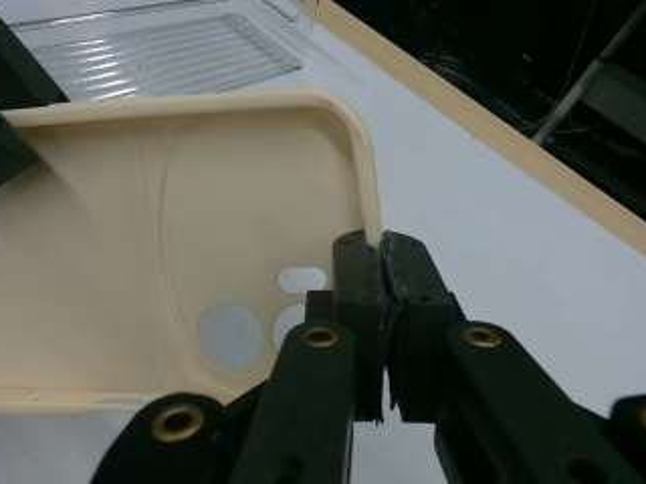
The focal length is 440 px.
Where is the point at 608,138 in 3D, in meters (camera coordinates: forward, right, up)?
(1.690, 1.130, 0.411)

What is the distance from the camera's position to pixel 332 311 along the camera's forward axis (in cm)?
8.3

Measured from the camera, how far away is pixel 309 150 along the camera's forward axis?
0.365 ft

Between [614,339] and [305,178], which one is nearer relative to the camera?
[305,178]

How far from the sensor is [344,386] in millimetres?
60

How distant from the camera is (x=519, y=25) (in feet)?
4.999

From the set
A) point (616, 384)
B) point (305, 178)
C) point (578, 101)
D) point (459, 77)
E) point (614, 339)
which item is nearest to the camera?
point (305, 178)

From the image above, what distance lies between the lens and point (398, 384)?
7.9 cm

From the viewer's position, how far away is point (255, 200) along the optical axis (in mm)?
117

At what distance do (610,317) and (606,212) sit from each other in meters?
0.157

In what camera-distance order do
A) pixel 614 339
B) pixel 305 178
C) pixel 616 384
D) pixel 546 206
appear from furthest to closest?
pixel 546 206, pixel 614 339, pixel 616 384, pixel 305 178

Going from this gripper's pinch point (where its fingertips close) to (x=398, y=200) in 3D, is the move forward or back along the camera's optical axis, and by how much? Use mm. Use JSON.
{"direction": "forward", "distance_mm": 196}

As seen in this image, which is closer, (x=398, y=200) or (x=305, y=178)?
(x=305, y=178)

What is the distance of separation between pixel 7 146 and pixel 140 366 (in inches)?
2.50

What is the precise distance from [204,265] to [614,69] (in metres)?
1.634

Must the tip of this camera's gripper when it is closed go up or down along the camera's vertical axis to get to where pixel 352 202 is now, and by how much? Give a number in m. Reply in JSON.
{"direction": "up", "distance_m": 0.019}

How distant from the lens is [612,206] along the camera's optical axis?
41.2cm

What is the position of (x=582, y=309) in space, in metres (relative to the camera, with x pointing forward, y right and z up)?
(0.286, 0.173, -0.045)

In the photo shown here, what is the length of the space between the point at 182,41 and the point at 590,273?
36.3 cm

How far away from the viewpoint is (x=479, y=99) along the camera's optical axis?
5.472 feet

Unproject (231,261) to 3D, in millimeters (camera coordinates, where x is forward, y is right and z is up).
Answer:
(120, -25, -5)

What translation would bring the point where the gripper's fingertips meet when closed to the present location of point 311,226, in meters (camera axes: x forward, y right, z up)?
(0.008, -0.015, 0.012)

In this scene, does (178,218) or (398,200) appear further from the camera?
(398,200)

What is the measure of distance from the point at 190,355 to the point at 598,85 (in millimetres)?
1643

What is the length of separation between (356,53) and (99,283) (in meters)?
0.370

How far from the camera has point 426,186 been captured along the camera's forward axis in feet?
1.065

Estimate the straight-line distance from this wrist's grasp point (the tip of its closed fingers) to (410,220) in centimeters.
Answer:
19.4
